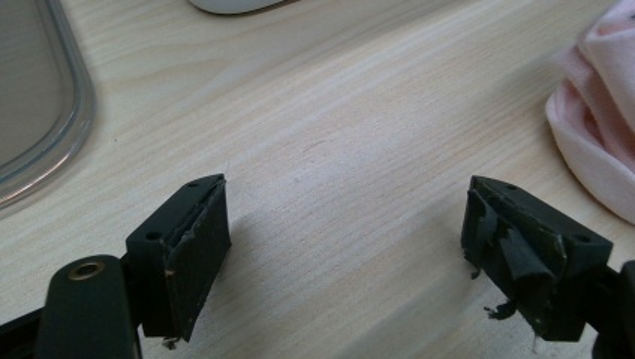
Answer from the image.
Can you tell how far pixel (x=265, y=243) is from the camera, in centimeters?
around 10.4 centimeters

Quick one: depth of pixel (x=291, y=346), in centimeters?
around 9.0 centimeters

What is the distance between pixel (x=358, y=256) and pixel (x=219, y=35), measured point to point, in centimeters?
around 12.0 centimeters

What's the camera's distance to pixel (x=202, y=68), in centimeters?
around 14.1 centimeters

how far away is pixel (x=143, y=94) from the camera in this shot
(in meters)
around 0.134 meters

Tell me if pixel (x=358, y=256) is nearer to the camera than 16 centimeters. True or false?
true

